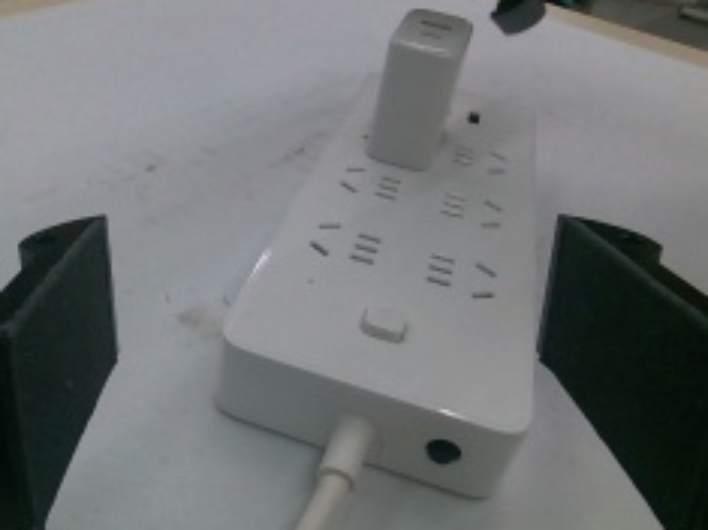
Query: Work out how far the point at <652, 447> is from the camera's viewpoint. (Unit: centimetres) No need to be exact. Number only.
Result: 9
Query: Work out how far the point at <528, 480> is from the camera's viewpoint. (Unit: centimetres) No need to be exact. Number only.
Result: 20
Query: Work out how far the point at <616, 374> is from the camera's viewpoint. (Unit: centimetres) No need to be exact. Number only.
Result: 10
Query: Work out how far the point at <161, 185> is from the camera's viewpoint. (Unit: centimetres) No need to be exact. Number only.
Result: 28
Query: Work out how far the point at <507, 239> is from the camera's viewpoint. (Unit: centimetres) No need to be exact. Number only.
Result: 24
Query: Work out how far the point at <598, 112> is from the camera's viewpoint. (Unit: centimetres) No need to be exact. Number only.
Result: 43
